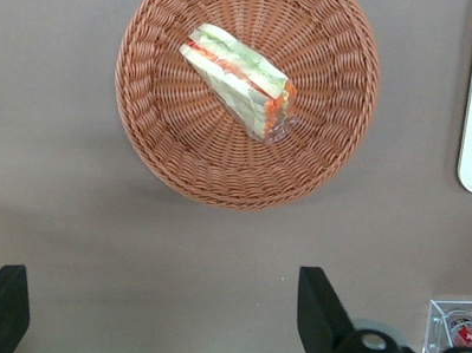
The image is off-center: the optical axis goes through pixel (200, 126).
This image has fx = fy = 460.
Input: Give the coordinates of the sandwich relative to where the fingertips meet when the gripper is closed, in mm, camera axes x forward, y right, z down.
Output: 296, 50, -101
